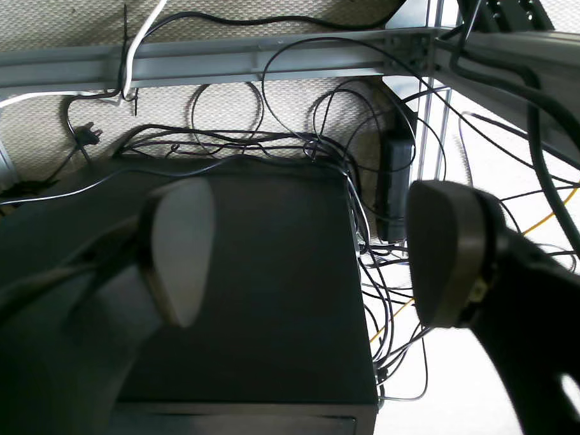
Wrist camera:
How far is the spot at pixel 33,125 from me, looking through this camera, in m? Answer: about 0.499 metres
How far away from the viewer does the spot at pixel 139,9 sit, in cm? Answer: about 42.3 centimetres
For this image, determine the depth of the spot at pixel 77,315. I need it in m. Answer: about 0.065 metres
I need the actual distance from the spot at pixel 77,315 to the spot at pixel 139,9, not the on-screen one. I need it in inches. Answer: about 18.3 inches
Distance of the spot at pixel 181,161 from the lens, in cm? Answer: about 48.6 centimetres
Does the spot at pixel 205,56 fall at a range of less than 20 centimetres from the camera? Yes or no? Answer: no
